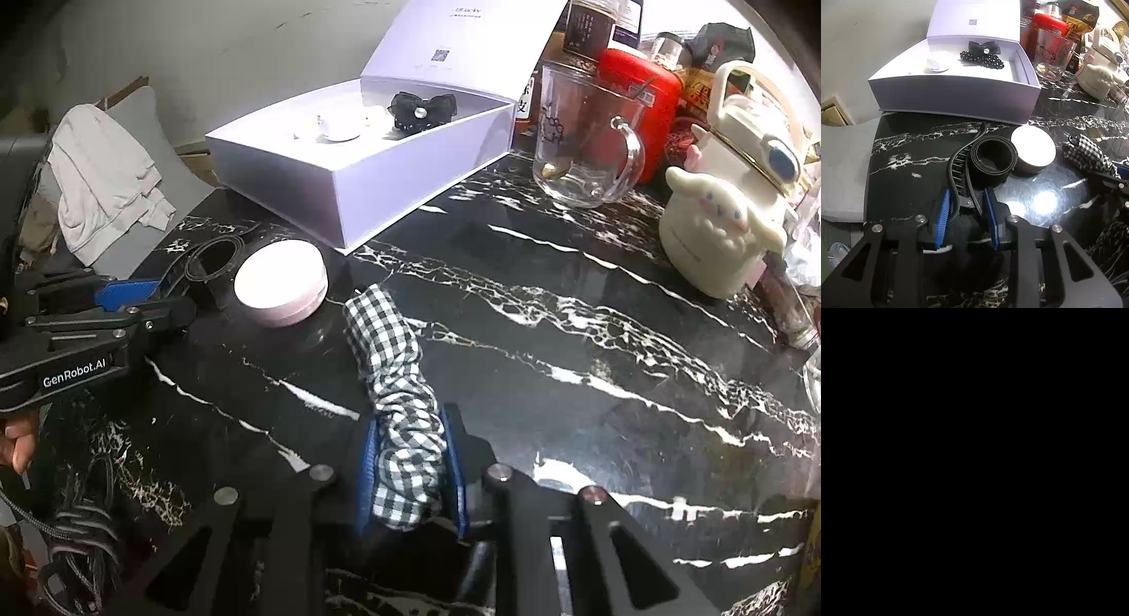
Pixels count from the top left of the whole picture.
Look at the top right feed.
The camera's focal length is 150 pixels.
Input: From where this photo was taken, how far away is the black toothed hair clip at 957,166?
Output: 0.131 m, roughly.
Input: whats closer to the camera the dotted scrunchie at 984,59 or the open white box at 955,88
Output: The open white box is closest.
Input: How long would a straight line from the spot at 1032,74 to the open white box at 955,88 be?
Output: Looks like 0.105 m.
